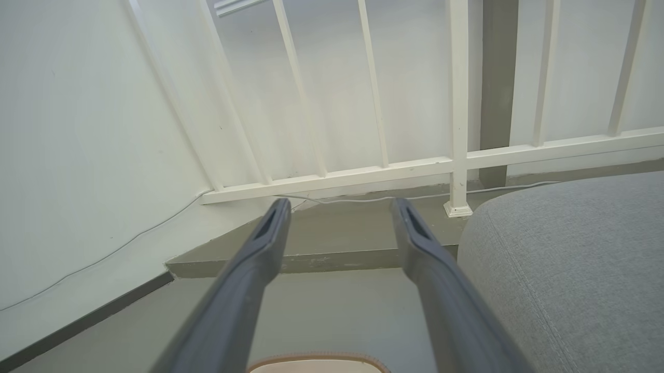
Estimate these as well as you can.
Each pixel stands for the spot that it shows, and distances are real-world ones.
the spot at (553, 54) to the spot at (168, 68) straight line: 1019 millimeters
the spot at (159, 211) camera range: 841 millimeters
the spot at (168, 68) z-depth: 746 millimeters
